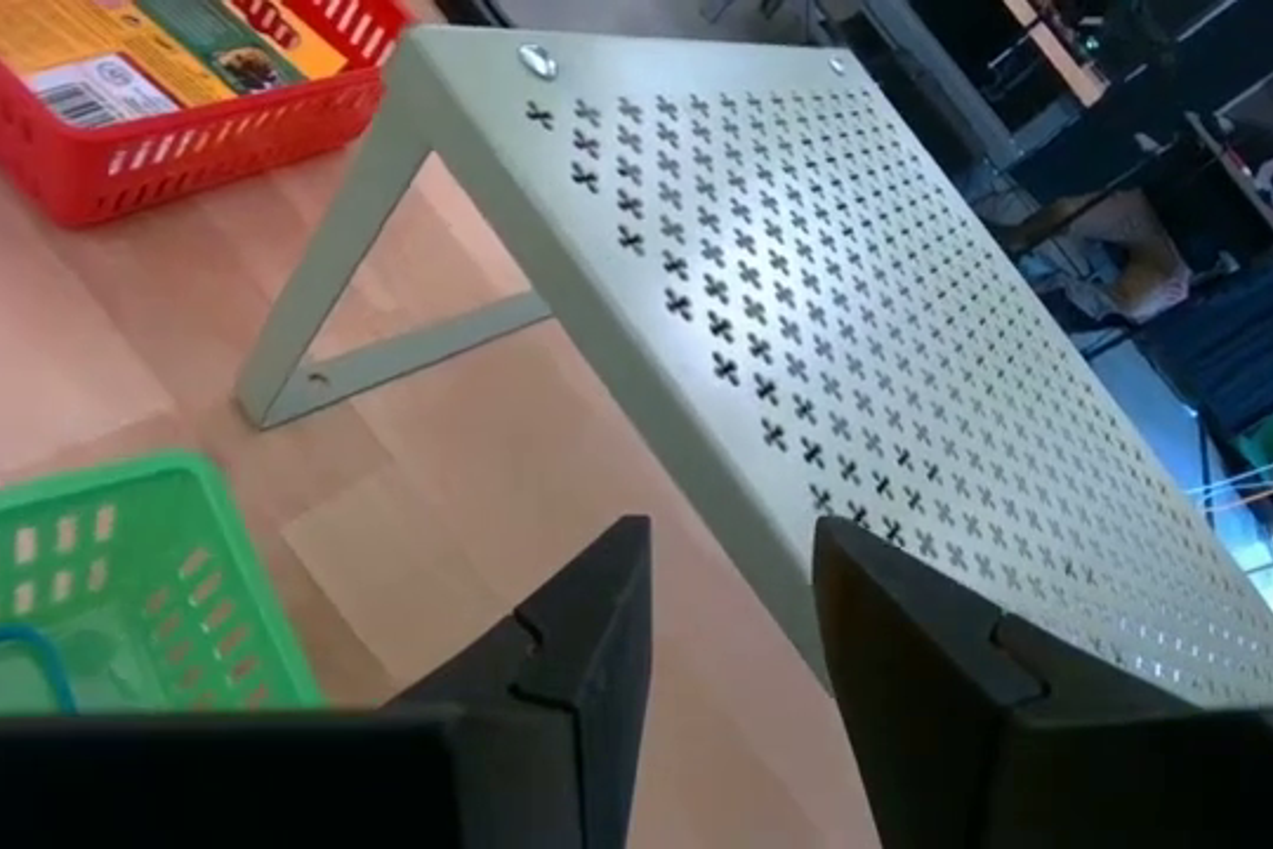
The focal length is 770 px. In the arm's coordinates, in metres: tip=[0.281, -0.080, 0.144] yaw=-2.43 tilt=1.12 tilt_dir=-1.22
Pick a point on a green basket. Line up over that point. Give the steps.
Green basket: at (100, 555)
Spot straight below the gripper: (369, 769)
Error right in the image: about -0.081 m
Error up in the image: about 0.032 m
Image right, in the arm's axes = (cos(yaw), sin(yaw)) = (cos(-2.43), sin(-2.43)) = (-0.757, -0.653)
Image up, in the arm's axes = (-sin(yaw), cos(yaw)) = (0.653, -0.757)
Move = error right * image right + error up * image up = -0.081 * (-0.757, -0.653) + 0.032 * (0.653, -0.757) = (0.082, 0.029) m
New position = tip + move = (0.281, -0.080) + (0.082, 0.029) = (0.363, -0.051) m
Length of the move = sqrt(0.082^2 + 0.029^2) = 0.087 m
Lined up before moving (within 0.02 m)? 0.087 >= 0.02, so no
